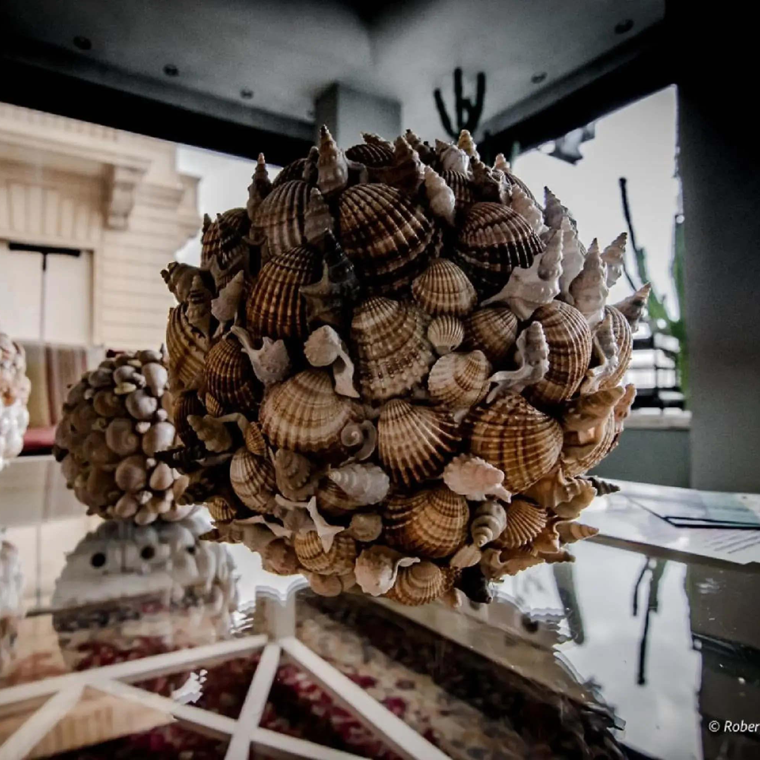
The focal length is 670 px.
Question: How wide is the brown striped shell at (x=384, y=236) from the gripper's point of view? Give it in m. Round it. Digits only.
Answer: 0.05

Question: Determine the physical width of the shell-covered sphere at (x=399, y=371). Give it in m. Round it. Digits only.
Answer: 0.23

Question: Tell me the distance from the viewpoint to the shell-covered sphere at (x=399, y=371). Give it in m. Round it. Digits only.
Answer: 0.30

